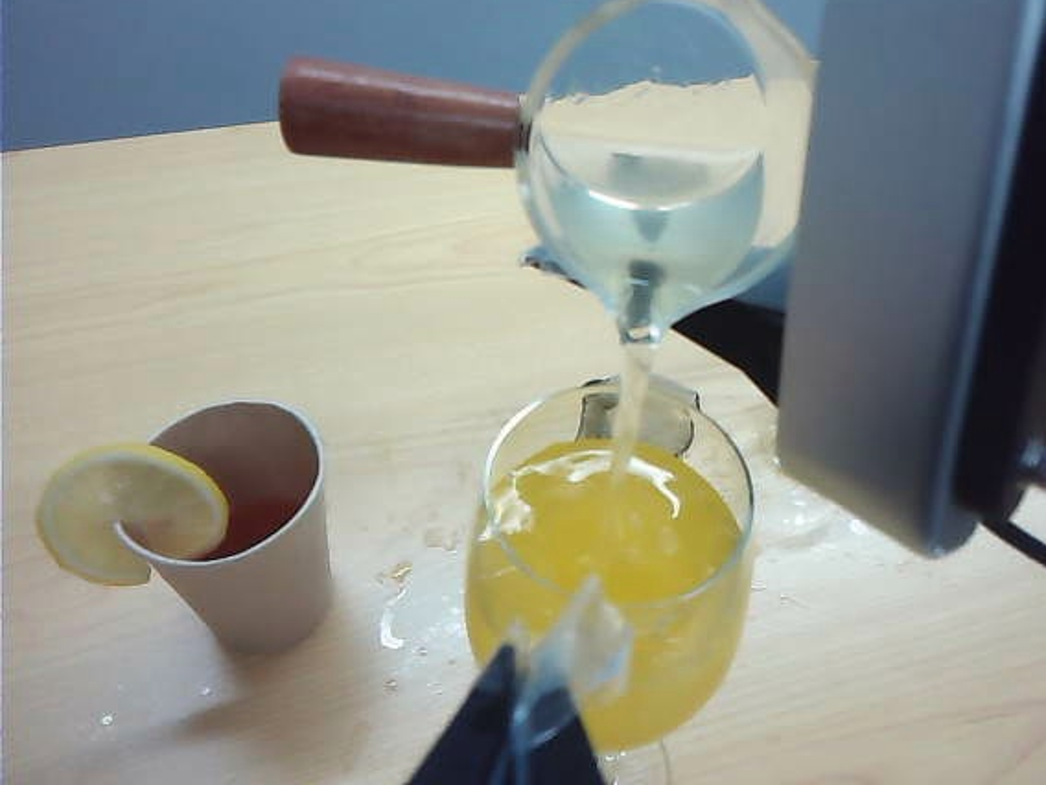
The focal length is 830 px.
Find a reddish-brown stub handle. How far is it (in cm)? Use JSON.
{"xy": [350, 111], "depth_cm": 16.2}
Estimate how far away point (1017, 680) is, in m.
0.38
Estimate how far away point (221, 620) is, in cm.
33.8
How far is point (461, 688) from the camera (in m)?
0.36
